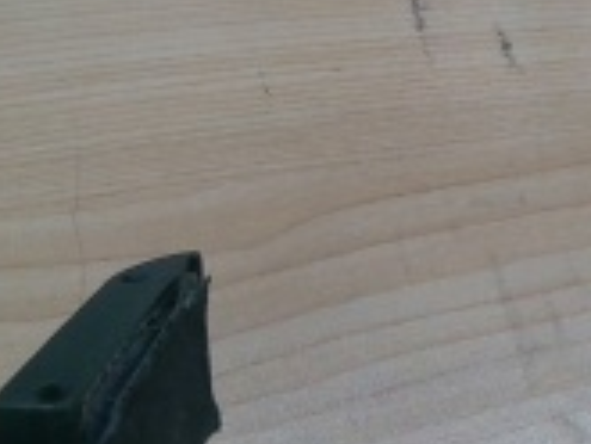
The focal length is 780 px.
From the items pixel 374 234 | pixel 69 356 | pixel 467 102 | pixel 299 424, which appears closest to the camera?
pixel 69 356

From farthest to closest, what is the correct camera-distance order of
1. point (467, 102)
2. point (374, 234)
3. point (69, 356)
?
1. point (467, 102)
2. point (374, 234)
3. point (69, 356)

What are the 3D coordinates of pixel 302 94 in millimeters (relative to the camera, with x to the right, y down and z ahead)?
(2, -31, 197)

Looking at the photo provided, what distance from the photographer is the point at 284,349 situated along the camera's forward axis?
0.158 metres

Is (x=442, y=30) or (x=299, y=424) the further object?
(x=442, y=30)

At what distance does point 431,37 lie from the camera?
207 mm

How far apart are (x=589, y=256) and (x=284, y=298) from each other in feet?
0.223

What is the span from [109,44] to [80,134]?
0.098 ft

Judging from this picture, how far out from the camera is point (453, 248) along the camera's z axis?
17.0cm

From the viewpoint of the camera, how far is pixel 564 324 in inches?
6.22

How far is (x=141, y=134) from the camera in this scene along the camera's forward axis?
190 millimetres

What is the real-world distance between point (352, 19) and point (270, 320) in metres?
0.092

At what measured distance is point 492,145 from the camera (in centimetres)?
18.6

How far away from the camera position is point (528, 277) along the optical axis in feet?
0.541

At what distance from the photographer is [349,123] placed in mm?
191

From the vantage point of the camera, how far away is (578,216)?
173 millimetres

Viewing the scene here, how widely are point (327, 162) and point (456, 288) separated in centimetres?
4.4

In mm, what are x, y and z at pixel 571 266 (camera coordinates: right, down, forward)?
(61, 10, 166)

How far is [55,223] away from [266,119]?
2.13 inches

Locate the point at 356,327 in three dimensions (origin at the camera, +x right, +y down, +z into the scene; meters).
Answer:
(0.013, 0.022, 0.160)

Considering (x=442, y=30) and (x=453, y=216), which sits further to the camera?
(x=442, y=30)

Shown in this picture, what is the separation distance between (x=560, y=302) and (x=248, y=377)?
67mm
